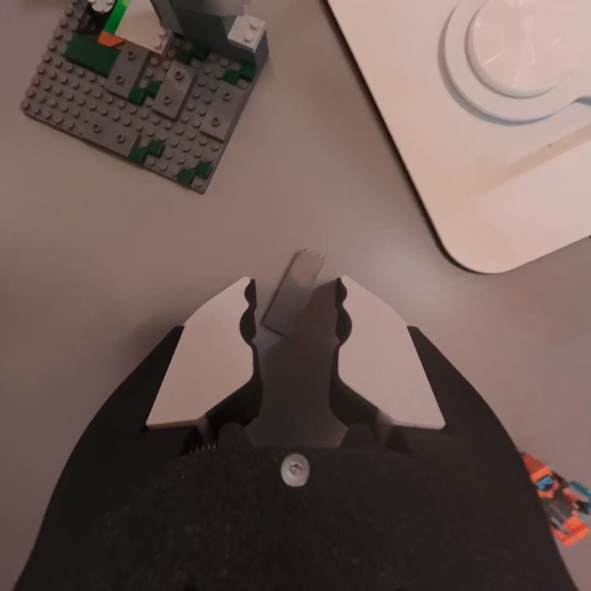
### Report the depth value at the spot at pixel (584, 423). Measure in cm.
The spot at pixel (584, 423) sits about 14 cm away.

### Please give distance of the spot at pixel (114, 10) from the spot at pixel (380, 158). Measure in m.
They're about 0.19 m apart.

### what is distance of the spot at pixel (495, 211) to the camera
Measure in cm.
Around 14 cm.

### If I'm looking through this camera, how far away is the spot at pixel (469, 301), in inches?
It's about 6 in away.

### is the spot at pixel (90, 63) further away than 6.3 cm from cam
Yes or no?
Yes.

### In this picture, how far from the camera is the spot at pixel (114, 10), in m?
Maybe 0.15 m.

